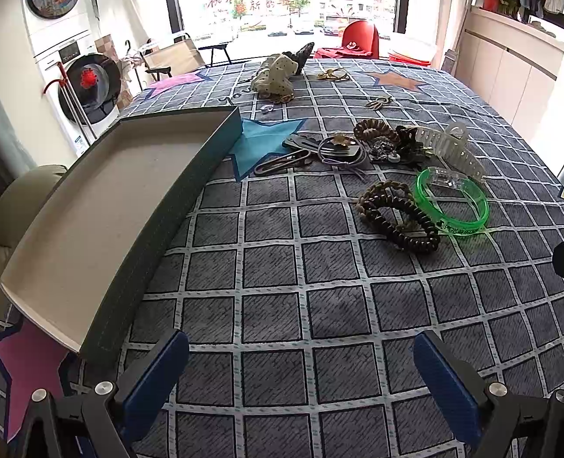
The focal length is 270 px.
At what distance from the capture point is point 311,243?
199mm

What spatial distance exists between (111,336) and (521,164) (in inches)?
19.55

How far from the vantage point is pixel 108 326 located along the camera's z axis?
14.3 cm

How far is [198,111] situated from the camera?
0.309m

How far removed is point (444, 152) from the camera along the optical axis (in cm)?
25.2

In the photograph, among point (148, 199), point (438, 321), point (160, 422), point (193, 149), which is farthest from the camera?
point (193, 149)

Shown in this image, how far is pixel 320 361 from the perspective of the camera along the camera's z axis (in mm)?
142

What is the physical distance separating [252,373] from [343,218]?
13.3 centimetres

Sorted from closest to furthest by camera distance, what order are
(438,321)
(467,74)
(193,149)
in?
(438,321)
(193,149)
(467,74)

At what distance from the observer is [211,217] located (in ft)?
0.736

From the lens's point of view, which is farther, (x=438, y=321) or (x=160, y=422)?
(x=438, y=321)

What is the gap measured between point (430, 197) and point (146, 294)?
0.841ft

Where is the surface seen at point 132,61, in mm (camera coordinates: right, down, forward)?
(-1044, -1181, 1388)

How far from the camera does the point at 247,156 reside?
0.914ft

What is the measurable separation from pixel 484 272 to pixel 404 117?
0.815 feet

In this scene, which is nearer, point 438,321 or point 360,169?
point 438,321

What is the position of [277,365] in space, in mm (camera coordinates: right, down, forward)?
(-3, 79, 143)

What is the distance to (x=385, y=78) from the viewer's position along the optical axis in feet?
1.451

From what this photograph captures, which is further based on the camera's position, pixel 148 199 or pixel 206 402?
pixel 148 199

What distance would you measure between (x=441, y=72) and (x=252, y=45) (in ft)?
6.209

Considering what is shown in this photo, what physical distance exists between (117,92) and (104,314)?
6.527 ft

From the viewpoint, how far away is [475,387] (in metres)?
0.056

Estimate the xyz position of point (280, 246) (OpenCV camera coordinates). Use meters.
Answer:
(-0.001, 0.013, 0.198)
